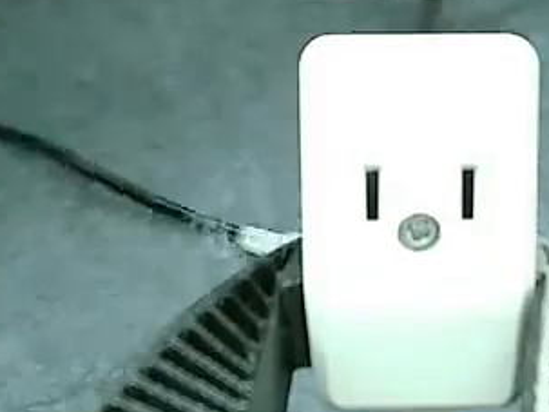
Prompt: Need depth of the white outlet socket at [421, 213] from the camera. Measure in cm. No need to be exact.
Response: The depth is 11 centimetres.

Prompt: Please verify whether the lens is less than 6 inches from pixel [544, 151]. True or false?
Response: false

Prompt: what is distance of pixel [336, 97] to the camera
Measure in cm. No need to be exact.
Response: It's roughly 11 centimetres from the lens.

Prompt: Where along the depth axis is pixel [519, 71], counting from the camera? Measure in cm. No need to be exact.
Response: Roughly 11 centimetres from the viewpoint.

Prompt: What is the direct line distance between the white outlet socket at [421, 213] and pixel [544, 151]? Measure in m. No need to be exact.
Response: My estimate is 0.21 metres.

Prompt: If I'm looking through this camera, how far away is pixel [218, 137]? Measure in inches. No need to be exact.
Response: 13 inches from the camera.

